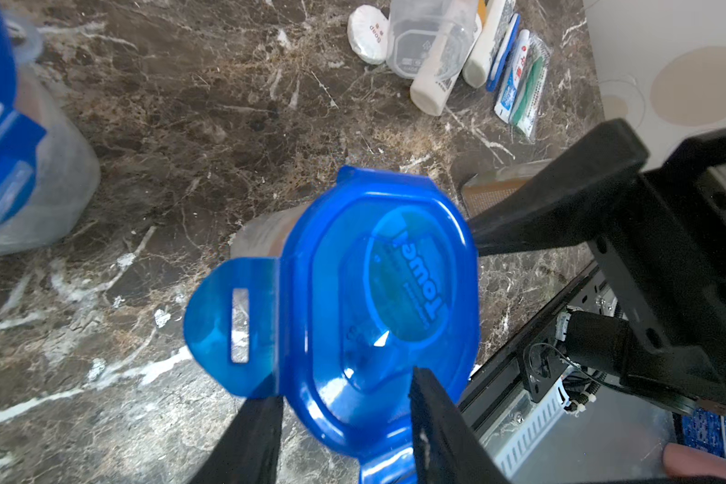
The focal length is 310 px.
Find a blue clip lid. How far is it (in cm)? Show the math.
Pixel: (363, 306)
Opposite edges: (291, 404), (443, 194)
Apparent span = √((443 - 291)² + (404 - 194)²) = 259 px
Physical span ≈ 8.0 cm
Distance = focal length × physical span / apparent span = 310 × 8.0 / 259 = 9.6 cm
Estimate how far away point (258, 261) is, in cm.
9.1
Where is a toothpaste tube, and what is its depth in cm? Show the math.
Pixel: (507, 93)
Opposite edges: (500, 118), (526, 29)
Apparent span = √((526 - 500)² + (118 - 29)²) = 93 px
Physical span ≈ 10.6 cm
Distance = focal length × physical span / apparent span = 310 × 10.6 / 93 = 35.3 cm
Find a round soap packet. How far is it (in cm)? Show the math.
Pixel: (366, 25)
Opposite edges: (347, 33), (386, 35)
Apparent span = √((386 - 347)² + (35 - 33)²) = 39 px
Physical span ≈ 3.5 cm
Distance = focal length × physical span / apparent span = 310 × 3.5 / 39 = 27.8 cm
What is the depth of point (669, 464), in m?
0.57
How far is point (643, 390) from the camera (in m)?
0.31
